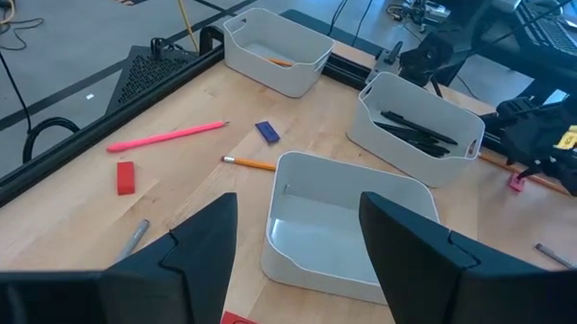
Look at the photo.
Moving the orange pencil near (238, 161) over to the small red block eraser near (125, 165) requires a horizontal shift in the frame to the left.
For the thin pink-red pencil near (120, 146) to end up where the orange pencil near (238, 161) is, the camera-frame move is 16.3 cm right, 2.1 cm down and 2.6 cm forward.
